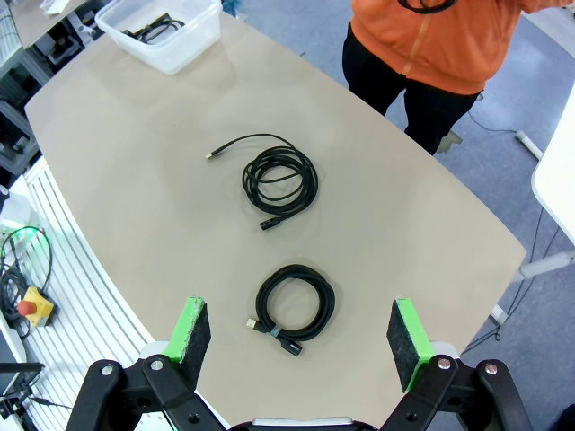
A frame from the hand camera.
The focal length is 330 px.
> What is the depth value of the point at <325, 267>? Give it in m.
0.531 m.
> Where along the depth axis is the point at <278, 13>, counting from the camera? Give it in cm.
195.8 cm.
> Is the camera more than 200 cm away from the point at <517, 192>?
No.
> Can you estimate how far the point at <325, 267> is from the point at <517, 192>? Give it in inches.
60.5 in.
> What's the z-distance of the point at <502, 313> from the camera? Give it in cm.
128.9 cm.
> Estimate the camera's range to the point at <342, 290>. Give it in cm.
51.8 cm.
